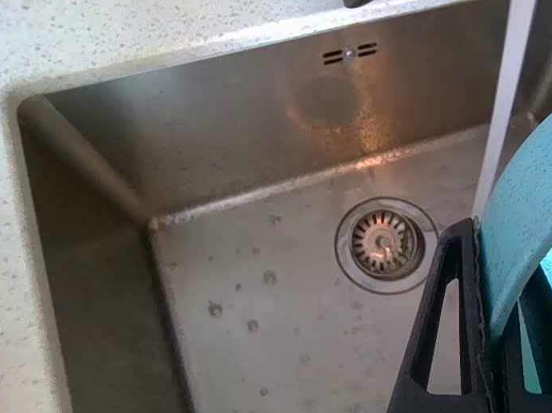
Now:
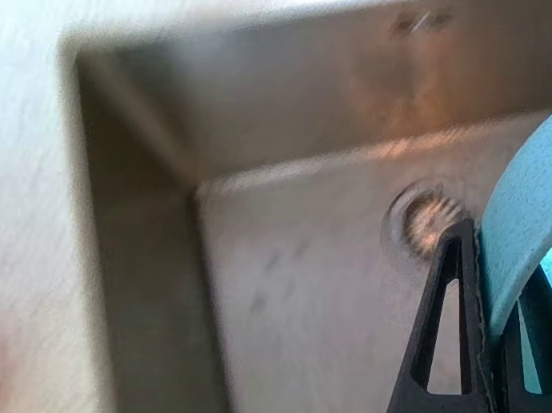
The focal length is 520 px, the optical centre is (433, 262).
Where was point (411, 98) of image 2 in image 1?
[350, 122]
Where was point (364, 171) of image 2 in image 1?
[312, 194]
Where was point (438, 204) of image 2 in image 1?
[383, 223]
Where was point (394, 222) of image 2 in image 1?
[344, 243]
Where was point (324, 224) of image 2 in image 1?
[277, 247]
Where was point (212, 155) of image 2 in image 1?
[162, 190]
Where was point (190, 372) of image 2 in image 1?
[152, 400]
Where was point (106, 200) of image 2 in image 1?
[57, 240]
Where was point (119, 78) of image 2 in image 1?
[63, 123]
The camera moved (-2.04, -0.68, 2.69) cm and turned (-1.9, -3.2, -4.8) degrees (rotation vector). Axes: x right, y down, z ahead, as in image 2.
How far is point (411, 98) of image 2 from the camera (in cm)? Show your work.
Same point in image 1: (350, 122)
Lens distortion: small
Corrected for the turn = (350, 122) rotated by (1.9, 3.2, 4.8) degrees = (392, 99)
Disparity in x = 392 - 411 = -19 px
Pixels from centre = 392 - 433 = -41 px
Depth = (focal length · move right - pixels from centre · move ahead) / disparity = (520 · (-2.04) - (-41) · 2.69) / (-19) = (-1060.8 - (-110.29)) / (-19) = -950.51 / (-19) = 50.0 cm
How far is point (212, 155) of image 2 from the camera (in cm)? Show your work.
Same point in image 1: (162, 190)
Lens distortion: small
Corrected for the turn = (162, 190) rotated by (1.9, 3.2, 4.8) degrees = (204, 154)
Disparity in x = 204 - 212 = -8 px, too small to triangulate
Depth by eye ≈ 48.6 cm
